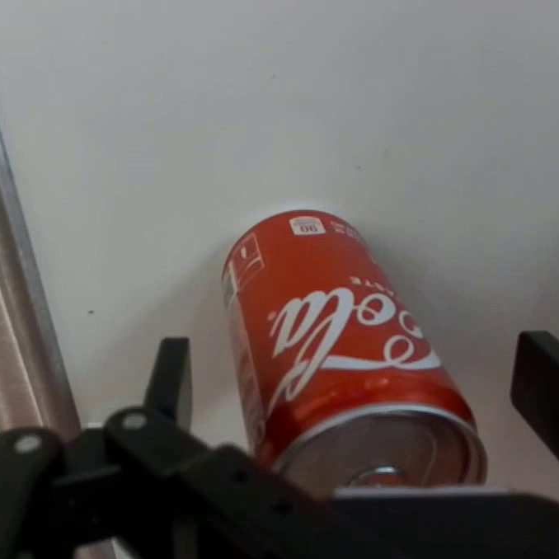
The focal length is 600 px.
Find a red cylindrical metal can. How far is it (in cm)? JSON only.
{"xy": [359, 421], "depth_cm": 13.4}
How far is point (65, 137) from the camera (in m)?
0.195
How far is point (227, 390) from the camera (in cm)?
26.5
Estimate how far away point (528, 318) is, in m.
0.260
